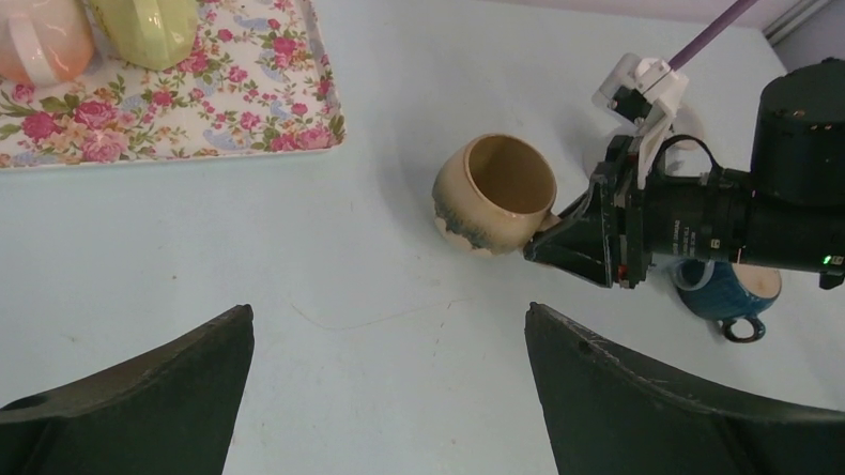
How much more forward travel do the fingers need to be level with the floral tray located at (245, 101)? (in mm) The floral tray located at (245, 101): 309 millimetres.
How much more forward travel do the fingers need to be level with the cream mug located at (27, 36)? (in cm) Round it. Around 23 centimetres to go.
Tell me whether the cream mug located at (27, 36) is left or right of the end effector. left
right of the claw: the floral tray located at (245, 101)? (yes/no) no
